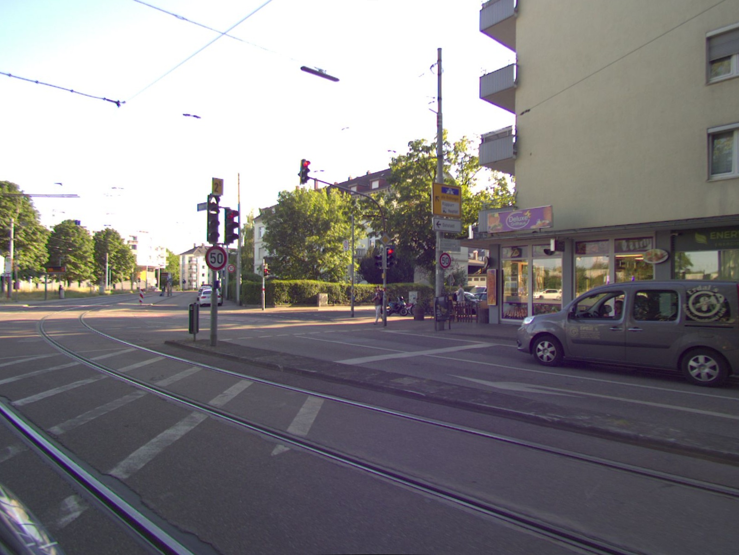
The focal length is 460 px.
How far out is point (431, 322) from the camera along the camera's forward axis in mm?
20470

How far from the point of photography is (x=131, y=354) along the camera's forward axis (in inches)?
400

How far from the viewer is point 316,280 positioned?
4192 centimetres

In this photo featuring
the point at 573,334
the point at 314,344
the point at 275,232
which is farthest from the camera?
the point at 275,232

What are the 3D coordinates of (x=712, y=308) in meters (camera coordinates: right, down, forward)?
(5.68, 0.49, 7.54)

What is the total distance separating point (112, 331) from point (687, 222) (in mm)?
17676

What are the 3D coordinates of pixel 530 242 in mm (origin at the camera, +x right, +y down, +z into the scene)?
(6103, -1308, 17430)

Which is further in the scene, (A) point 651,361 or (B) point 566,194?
(B) point 566,194

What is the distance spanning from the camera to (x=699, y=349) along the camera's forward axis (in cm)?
757

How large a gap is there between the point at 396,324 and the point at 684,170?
38.1ft

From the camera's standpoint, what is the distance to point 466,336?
15376mm

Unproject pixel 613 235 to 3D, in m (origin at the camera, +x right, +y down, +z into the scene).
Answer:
(8.06, -1.35, 15.12)

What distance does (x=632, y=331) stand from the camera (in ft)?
27.2

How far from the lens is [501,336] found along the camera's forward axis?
584 inches

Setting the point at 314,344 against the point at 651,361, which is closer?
the point at 651,361

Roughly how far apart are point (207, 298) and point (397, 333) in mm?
26143

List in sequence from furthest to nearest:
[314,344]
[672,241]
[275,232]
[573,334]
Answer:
[275,232] > [672,241] > [314,344] > [573,334]

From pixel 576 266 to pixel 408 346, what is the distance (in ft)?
25.1

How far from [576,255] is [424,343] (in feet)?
23.3

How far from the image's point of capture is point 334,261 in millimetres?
38869

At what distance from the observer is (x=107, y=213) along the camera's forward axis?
25254 millimetres

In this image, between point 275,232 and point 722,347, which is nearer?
point 722,347

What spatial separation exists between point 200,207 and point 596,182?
12606 millimetres
